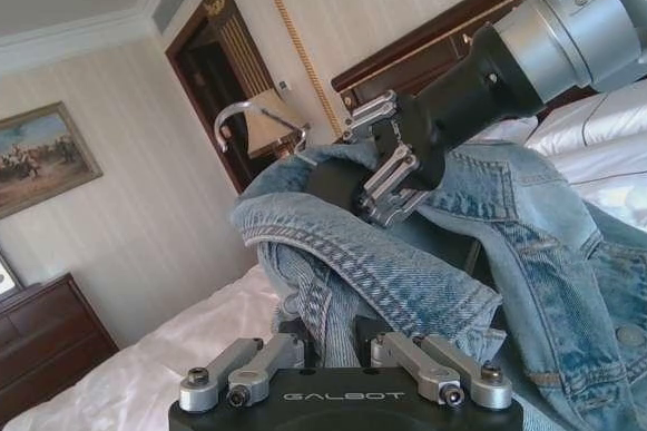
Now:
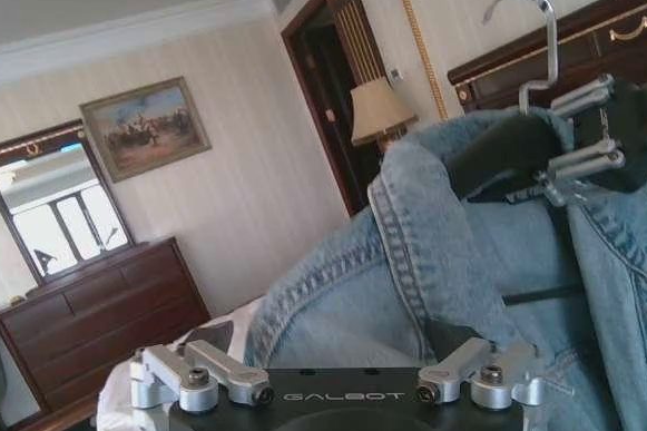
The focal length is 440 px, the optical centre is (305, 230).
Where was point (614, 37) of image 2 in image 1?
[466, 40]
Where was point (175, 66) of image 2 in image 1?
[51, 91]
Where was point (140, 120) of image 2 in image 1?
[16, 152]
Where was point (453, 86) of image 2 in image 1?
[338, 93]
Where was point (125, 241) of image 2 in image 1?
[12, 285]
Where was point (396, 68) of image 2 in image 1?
[284, 80]
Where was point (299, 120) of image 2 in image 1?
[194, 139]
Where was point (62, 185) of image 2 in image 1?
out of view
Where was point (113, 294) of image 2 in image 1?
[2, 346]
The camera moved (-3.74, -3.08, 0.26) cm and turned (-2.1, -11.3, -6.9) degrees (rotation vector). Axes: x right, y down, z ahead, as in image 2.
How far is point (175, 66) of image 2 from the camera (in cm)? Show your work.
Same point in image 1: (51, 91)
Lens distortion: small
With the camera's turn undone = (51, 91) rotated by (2.1, 11.3, 6.9) degrees = (171, 63)
Parallax in x = 171 − 175 = -4 px, too small to triangulate
Depth by eye ≈ 337.7 cm
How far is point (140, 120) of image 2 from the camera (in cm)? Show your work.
Same point in image 1: (16, 152)
Lens distortion: small
With the camera's turn undone = (16, 152) rotated by (2.1, 11.3, 6.9) degrees = (136, 117)
Parallax in x = 136 − 140 = -4 px, too small to triangulate
Depth by eye ≈ 327.1 cm
